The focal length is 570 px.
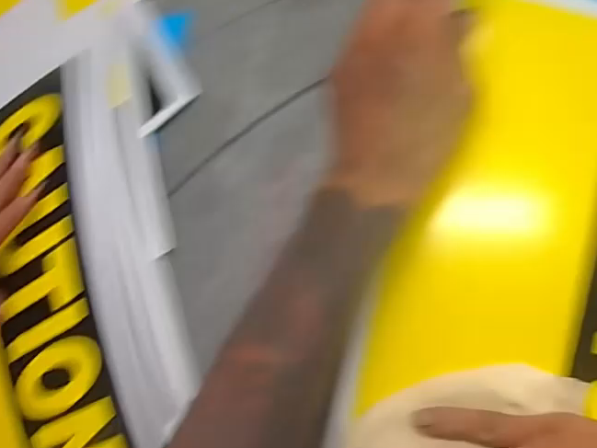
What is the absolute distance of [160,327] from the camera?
36.2cm

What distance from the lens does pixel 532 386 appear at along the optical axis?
27.1 centimetres

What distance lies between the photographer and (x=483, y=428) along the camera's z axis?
266 mm

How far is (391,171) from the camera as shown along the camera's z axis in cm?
29.0

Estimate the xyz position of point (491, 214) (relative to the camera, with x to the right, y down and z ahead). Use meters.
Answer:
(0.108, -0.007, 0.306)

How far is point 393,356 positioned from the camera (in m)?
0.308

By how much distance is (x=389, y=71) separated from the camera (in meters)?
0.292

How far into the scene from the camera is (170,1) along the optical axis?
1.367 ft

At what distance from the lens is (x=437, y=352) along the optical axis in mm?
300

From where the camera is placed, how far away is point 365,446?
29.9 cm

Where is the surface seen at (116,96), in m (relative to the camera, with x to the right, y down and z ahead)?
(-0.143, -0.099, 0.411)

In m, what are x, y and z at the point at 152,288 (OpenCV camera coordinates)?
(-0.099, 0.038, 0.370)
